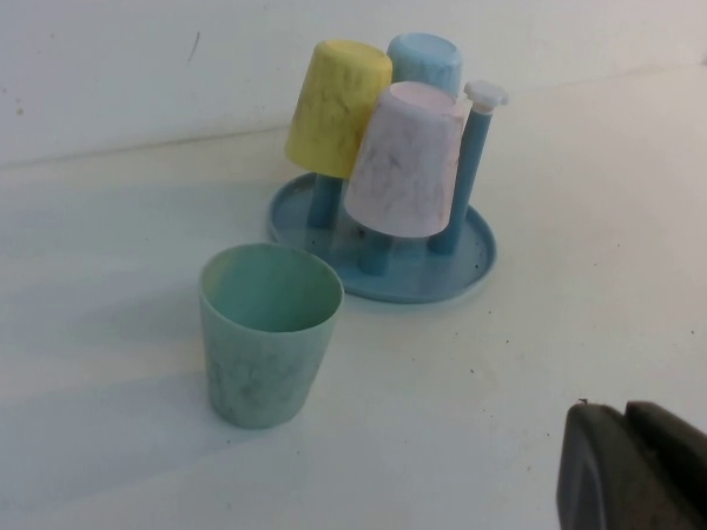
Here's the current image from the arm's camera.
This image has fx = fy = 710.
how far pixel (338,204) from the cup stand at (470,260)
Answer:
About 111 millimetres.
Which lies at the greater depth: pixel (276,319) or pixel (38,192)?
Answer:
Pixel (38,192).
How far is it from pixel (606,84) over to pixel (147,503)?
Answer:
About 737 millimetres.
Between pixel (338,204) and pixel (590,46), what's closest to the camera?
Answer:
Pixel (338,204).
Which is the closer of the two, pixel (147,503) or pixel (302,209)?
Answer:
Pixel (147,503).
How far does the cup stand at (470,260) lie from the point of view of this shot?
Answer:
About 550 millimetres.
